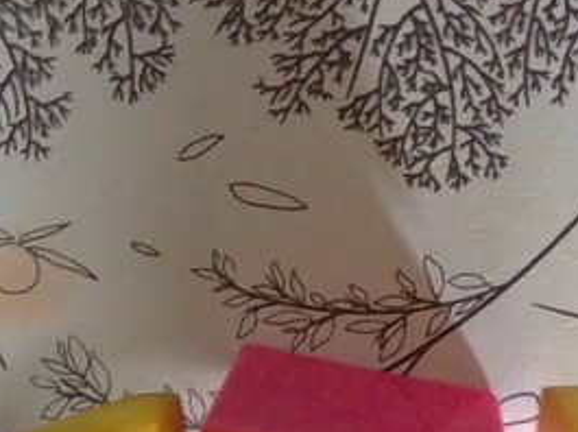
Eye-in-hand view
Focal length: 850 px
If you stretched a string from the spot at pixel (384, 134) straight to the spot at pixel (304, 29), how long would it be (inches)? Close to 0.6 inches.
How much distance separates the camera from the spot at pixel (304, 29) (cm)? It's about 9.4 centimetres away.
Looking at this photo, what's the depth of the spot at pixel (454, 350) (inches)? About 4.0 inches from the camera.
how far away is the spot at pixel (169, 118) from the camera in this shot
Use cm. 10.0 centimetres, roughly.
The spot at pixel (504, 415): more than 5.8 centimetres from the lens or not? yep
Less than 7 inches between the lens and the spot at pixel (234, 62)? yep
